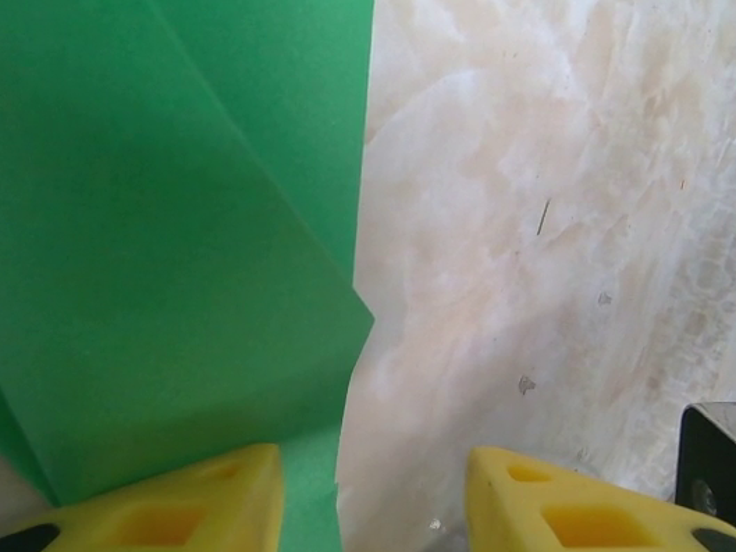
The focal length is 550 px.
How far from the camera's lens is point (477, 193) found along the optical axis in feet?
0.40

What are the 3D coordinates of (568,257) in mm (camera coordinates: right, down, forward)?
(61, -6, 166)

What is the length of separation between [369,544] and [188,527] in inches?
2.70

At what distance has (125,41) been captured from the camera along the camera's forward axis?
0.06 m

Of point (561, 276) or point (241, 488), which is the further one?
point (561, 276)

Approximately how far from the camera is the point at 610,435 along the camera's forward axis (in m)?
0.25

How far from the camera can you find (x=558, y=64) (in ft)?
0.43

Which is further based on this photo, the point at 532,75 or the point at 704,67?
the point at 704,67

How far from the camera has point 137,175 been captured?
65mm

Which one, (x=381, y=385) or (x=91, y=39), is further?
(x=381, y=385)

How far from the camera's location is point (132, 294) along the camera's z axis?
69 mm

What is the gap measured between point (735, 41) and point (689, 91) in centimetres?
5.2

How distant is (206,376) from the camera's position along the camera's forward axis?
79 mm

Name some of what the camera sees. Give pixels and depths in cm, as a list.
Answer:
- paper (144,213): 6.7 cm

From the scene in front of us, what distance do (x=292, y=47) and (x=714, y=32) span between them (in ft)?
0.67

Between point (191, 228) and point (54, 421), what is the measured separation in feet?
0.10

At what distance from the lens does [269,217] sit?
8.0 centimetres

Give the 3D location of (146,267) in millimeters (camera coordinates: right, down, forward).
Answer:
(-28, -1, 69)
